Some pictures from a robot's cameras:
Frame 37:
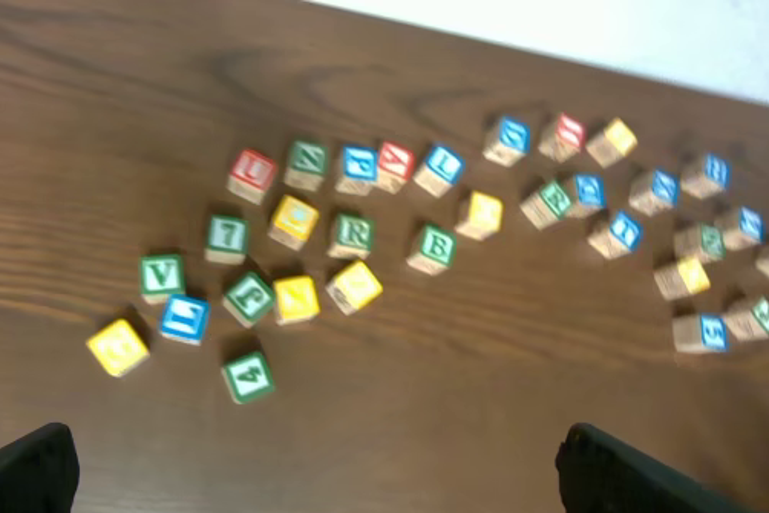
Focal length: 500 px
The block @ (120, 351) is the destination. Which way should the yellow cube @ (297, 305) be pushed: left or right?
Left
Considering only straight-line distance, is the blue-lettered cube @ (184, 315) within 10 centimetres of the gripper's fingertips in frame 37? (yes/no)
No
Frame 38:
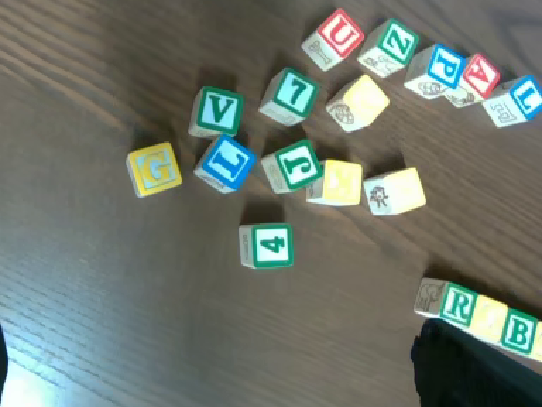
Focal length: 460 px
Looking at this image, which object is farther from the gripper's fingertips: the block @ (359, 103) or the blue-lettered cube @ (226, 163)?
The block
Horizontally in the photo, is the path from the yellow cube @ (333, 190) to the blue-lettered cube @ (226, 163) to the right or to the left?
Left
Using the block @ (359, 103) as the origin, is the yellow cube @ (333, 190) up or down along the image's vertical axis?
Down
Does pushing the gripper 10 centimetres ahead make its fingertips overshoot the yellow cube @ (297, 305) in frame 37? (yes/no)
No
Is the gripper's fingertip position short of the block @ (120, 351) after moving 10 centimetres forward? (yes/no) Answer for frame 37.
Yes
